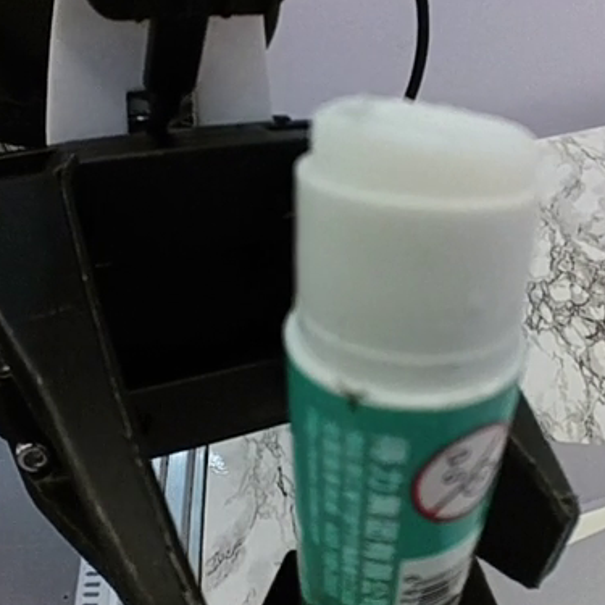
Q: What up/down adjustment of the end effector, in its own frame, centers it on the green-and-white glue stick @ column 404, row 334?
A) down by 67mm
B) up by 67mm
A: B) up by 67mm
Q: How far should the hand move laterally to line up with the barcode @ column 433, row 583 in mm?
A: Right by 7mm.
